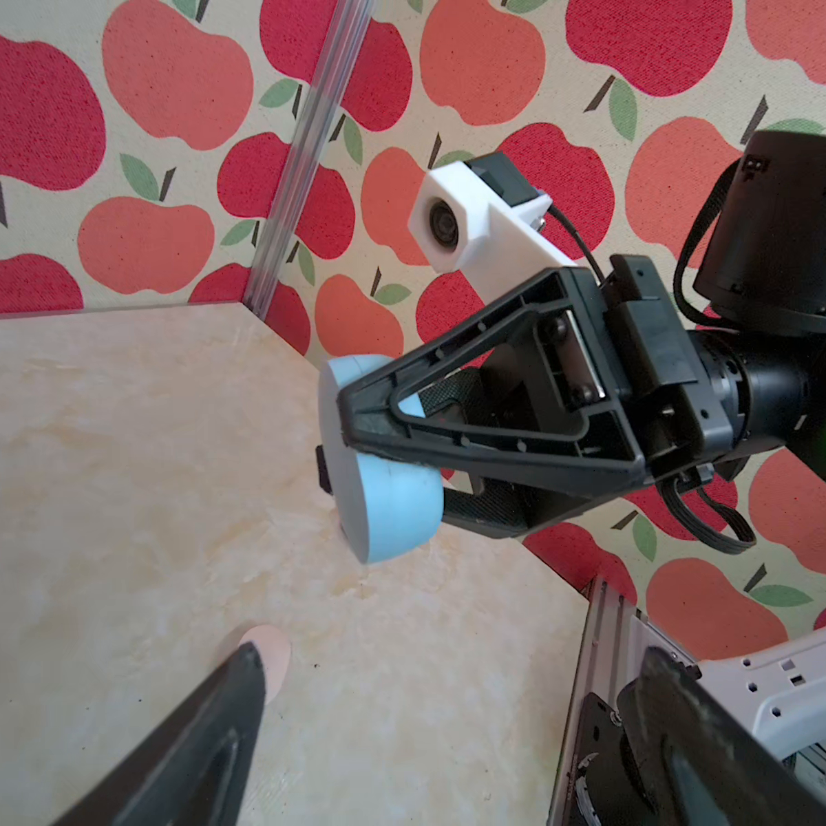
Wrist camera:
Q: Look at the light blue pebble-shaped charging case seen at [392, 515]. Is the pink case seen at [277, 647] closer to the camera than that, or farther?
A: farther
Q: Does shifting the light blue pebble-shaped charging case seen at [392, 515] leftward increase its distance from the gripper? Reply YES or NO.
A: YES
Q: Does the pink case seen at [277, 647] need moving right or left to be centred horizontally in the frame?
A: right
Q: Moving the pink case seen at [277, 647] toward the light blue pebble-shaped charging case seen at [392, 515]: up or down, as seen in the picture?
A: up
